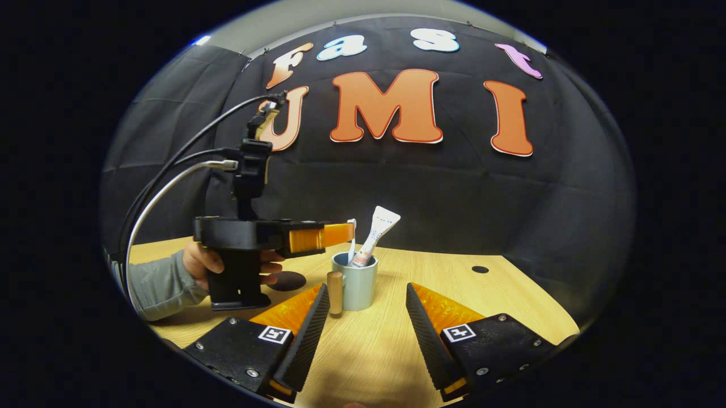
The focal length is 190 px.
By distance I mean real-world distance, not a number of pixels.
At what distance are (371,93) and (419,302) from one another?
59.4 centimetres

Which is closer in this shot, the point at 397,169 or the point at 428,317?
the point at 428,317

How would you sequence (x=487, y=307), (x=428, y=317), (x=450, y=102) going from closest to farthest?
(x=428, y=317), (x=487, y=307), (x=450, y=102)

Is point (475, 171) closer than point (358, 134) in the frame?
Yes

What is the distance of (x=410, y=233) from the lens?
1.815 feet

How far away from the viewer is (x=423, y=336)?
0.254 ft

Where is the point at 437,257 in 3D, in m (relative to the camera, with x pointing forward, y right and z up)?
(0.491, 0.214, -0.160)

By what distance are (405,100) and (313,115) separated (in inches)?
12.32

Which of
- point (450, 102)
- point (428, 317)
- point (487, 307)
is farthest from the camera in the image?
point (450, 102)

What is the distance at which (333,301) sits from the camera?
219 millimetres

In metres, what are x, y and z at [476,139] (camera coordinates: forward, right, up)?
(0.412, 0.318, 0.230)

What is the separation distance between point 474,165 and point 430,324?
1.646 ft

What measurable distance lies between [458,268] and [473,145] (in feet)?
1.265

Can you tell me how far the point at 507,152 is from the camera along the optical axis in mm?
384

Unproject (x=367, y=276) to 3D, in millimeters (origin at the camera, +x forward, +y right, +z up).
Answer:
(253, 4, -113)

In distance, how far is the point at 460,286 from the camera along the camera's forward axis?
0.309 meters

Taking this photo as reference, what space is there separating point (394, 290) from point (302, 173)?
51.9 cm

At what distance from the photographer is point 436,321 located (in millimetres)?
81

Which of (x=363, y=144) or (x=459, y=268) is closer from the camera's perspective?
(x=459, y=268)

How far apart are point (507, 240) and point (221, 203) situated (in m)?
1.054

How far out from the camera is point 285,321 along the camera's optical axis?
3.28 inches

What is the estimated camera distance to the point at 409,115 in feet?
1.463

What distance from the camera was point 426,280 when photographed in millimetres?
353
